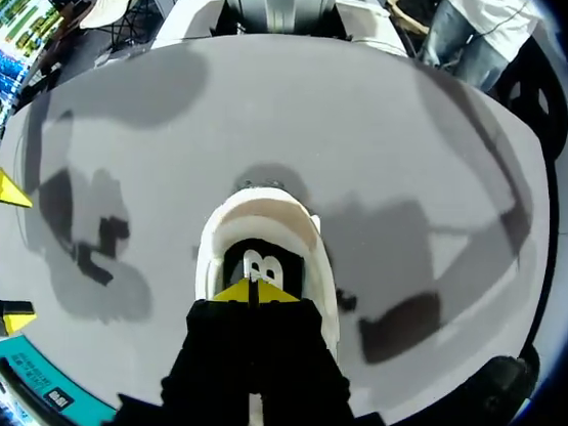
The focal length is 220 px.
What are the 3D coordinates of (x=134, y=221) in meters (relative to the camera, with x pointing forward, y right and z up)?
(0.191, -0.158, -0.011)

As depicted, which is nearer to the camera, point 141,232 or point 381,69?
point 141,232

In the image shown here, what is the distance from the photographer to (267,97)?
20.7 centimetres

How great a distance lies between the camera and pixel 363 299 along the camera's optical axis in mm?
197

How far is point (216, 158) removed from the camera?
0.655 ft

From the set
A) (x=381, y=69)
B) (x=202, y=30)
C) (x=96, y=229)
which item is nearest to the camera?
(x=96, y=229)

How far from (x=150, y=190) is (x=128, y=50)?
5.836ft

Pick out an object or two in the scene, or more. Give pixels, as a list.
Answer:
- black insole [256,262]

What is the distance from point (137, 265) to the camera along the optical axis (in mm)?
188

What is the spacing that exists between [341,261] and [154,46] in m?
0.757

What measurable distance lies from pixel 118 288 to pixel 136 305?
3.1 centimetres

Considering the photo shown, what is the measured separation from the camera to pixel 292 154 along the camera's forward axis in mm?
203

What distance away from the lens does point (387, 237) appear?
0.202m

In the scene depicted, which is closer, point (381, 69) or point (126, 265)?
point (126, 265)

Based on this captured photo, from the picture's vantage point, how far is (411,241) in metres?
0.203

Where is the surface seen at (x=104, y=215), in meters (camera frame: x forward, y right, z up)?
(0.189, -0.207, -0.006)

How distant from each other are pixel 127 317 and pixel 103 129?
0.795 ft

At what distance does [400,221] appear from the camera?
0.204 m
